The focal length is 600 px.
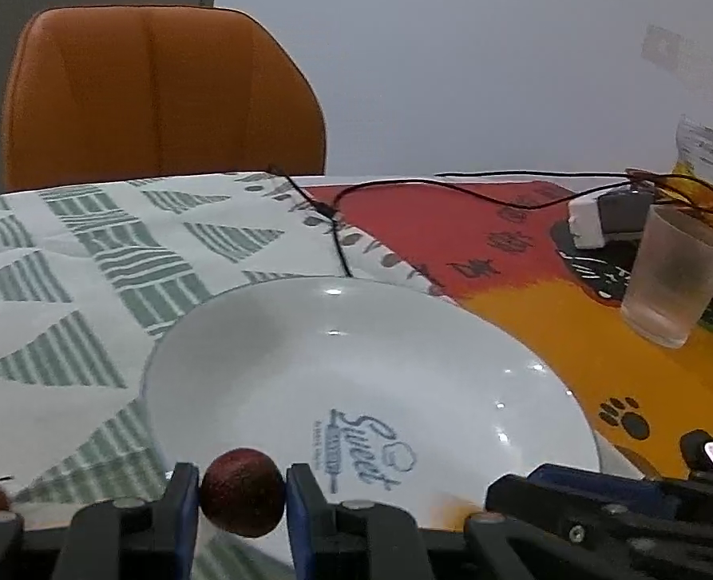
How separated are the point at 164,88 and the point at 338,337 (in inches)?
23.19

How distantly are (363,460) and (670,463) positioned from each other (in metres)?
0.208

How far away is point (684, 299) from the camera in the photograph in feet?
1.439

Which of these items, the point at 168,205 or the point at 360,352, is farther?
the point at 168,205

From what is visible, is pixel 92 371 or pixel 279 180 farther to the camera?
pixel 279 180

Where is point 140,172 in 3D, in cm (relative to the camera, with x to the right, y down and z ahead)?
(-28.2, -16.0, 74.5)

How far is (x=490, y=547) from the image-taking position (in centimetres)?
8.8

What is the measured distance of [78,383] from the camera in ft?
0.864

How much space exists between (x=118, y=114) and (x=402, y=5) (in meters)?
0.636

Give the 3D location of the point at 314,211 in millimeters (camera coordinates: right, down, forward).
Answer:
(-35, -67, 505)

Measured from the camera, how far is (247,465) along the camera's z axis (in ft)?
0.440

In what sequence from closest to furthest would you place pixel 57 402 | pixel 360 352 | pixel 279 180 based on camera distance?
1. pixel 57 402
2. pixel 360 352
3. pixel 279 180

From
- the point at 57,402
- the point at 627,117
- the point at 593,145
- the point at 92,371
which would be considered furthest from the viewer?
the point at 593,145

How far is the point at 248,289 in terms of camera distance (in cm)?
30.4

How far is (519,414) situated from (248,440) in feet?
0.443

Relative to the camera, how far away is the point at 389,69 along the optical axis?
1.138 metres

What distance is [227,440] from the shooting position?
0.807 feet

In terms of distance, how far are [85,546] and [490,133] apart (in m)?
0.996

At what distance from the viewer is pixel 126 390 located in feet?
0.882

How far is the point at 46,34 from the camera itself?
60.6 cm

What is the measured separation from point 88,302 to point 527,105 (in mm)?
794

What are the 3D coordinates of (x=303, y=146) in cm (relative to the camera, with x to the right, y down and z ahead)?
(-7.3, -20.8, 84.6)
